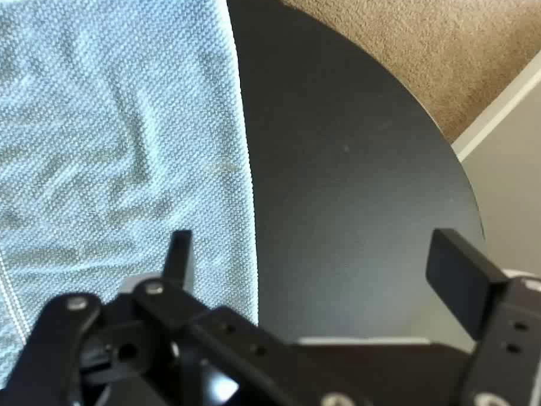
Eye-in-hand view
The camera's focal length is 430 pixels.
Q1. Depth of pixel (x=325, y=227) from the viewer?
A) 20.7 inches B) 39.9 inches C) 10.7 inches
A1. A

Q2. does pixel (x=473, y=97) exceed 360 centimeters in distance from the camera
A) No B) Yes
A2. A

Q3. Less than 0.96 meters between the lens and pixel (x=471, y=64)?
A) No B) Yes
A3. A

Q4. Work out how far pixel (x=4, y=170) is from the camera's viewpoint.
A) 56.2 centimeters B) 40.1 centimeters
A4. B

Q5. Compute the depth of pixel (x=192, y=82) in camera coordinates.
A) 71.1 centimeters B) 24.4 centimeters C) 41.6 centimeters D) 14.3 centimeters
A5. C

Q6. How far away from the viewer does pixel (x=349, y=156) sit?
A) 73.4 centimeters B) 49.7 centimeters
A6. B

